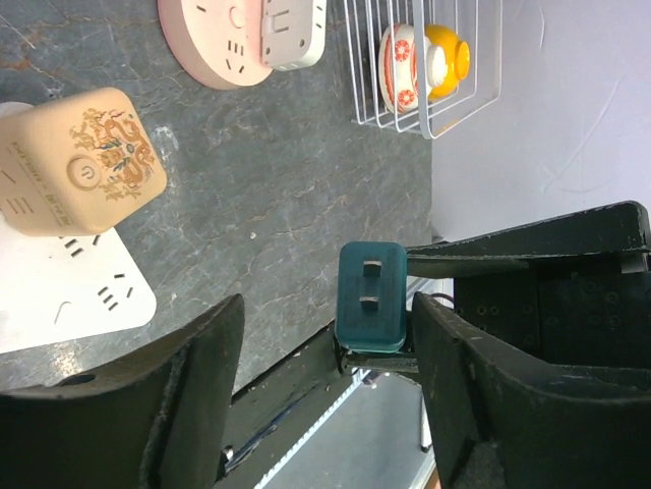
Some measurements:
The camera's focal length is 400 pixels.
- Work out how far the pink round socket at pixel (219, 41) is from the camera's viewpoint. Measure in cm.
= 30
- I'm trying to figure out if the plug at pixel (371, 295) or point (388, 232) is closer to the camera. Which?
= plug at pixel (371, 295)
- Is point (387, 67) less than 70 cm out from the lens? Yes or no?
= Yes
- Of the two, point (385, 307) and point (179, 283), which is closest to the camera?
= point (385, 307)
